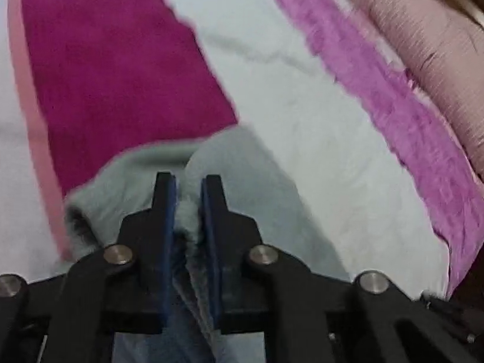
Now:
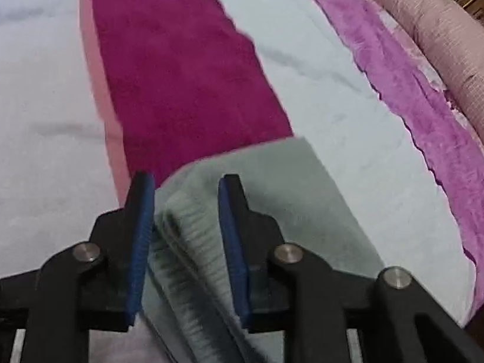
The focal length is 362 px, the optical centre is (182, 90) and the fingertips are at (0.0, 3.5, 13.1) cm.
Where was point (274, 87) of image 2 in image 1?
[218, 74]
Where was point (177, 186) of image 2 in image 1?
[100, 183]
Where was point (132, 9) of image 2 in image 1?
[64, 1]
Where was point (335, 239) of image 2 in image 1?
[297, 233]
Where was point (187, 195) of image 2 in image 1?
[106, 189]
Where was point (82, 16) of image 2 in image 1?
[10, 11]
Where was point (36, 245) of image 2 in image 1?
out of view
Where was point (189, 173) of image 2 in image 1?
[118, 167]
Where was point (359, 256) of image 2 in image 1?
[321, 249]
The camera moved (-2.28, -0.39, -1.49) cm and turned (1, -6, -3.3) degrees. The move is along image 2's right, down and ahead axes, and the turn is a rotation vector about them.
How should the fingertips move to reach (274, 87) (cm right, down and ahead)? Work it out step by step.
In image 1: (218, 74)
Lens distortion: too large to triangulate
Estimated depth ≈ 37.8 cm
Right of the camera ≈ 9.9 cm
Down from the camera ≈ -0.3 cm
Offset = (right, down, depth) - fingertips = (9.9, -0.3, 37.8) - (0.0, 3.5, 13.1) = (9.9, -3.8, 24.7) cm
If I closed now, would that point be between the fingertips? no
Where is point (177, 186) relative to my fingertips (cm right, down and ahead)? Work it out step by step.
In image 1: (100, 183)
Lens distortion: small
Corrected for the turn = (100, 183) rotated by (-1, 6, 3.3) degrees = (133, 184)
Shift in x = 133 - 177 = -44 px
Pixels from centre = 133 - 182 = -49 px
Depth = (focal length × move right - pixels from centre × move ahead) / shift = (362 × (-2.28) - (-49) × (-1.49)) / (-44) = (-825.36 - 73.01) / (-44) = -898.37 / (-44) = 20.4 cm
Right of the camera = (x - centre x) × depth / focal length = (177 - 182) × 20.4 / 362 = -0.3 cm
Down from the camera = (y - centre y) × depth / focal length = (186 - 90) × 20.4 / 362 = 5.4 cm
Offset = (right, down, depth) - fingertips = (-0.3, 5.4, 20.4) - (0.0, 3.5, 13.1) = (-0.3, 1.9, 7.3) cm
If I closed now, would that point be between the fingertips? no
